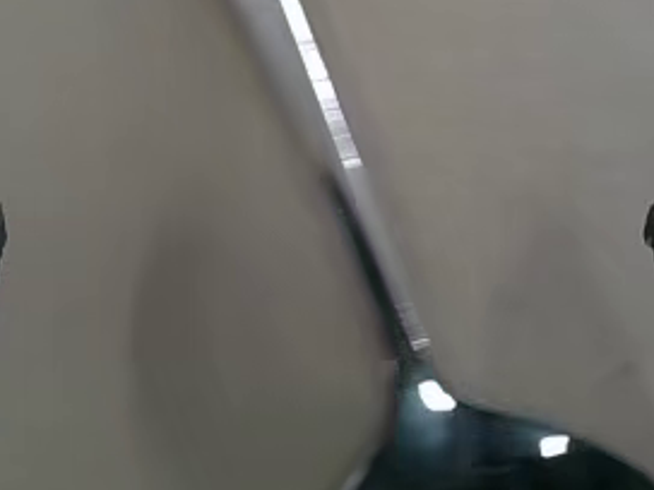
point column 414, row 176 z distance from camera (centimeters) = 12
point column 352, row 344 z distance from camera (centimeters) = 12
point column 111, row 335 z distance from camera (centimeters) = 12
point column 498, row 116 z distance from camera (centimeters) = 13
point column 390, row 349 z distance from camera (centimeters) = 12
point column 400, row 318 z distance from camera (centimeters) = 12
